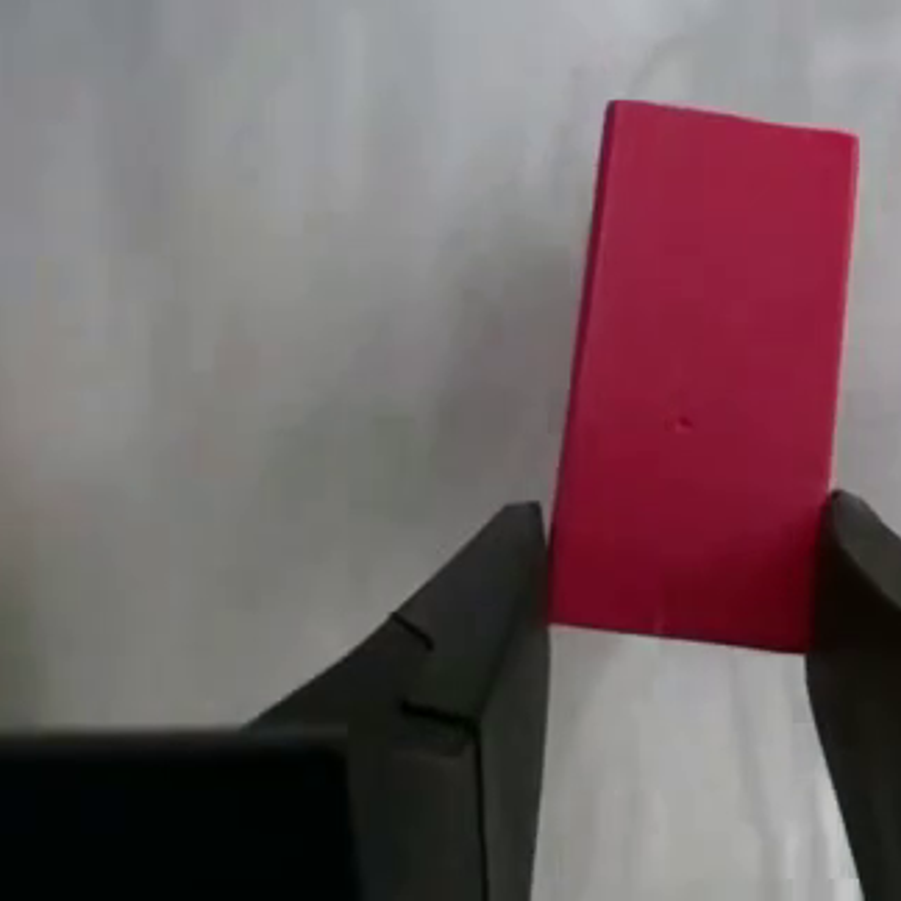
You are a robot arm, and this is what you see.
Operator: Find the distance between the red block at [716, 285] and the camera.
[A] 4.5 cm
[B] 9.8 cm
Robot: B
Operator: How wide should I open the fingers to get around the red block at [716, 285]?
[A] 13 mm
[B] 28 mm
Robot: B
